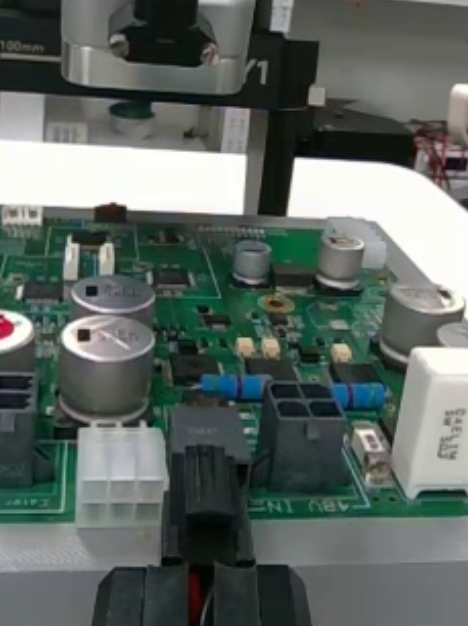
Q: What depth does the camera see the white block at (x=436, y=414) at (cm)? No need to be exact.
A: 14 cm.
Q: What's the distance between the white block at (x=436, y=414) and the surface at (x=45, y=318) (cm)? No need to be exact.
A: 10 cm.
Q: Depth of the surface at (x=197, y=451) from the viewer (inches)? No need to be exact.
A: 5 in.
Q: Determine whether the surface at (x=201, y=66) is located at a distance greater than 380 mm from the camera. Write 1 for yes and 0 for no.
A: 0
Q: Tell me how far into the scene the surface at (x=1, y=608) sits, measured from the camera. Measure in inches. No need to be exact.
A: 5 in.
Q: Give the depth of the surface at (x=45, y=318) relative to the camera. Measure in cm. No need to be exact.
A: 20 cm.
